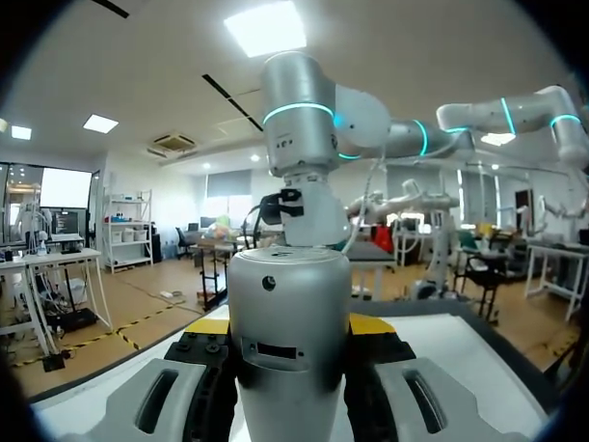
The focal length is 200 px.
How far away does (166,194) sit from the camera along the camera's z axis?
14.851 feet

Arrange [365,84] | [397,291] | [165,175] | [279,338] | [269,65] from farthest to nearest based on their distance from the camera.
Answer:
[165,175] → [397,291] → [365,84] → [269,65] → [279,338]

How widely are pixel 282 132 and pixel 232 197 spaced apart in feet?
16.44

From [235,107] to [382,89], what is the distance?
6.645 feet

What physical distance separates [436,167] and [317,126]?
5236mm

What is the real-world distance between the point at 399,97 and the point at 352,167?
2.42m

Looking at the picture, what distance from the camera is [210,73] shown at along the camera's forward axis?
1717 millimetres

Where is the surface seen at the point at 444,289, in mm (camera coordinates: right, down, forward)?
(1527, 676, 1575)

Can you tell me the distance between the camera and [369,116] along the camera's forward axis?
27.2 centimetres

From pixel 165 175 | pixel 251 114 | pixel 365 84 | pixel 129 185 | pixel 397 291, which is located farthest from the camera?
pixel 165 175

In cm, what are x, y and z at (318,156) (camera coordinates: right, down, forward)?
(2.8, -7.5, 23.0)

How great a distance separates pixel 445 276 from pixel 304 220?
211.7 cm

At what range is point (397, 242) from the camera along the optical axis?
4269 millimetres

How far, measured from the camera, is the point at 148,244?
392.0 centimetres

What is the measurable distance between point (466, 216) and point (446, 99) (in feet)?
9.54

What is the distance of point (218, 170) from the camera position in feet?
16.57

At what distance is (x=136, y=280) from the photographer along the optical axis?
8.525 feet

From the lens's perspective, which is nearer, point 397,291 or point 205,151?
point 397,291

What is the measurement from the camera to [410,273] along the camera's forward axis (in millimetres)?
3314

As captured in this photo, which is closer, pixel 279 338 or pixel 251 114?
pixel 279 338

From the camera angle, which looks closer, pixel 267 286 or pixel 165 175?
pixel 267 286

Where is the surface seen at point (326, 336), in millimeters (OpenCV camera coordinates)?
(12, 43, 67)

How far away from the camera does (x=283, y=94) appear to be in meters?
0.23
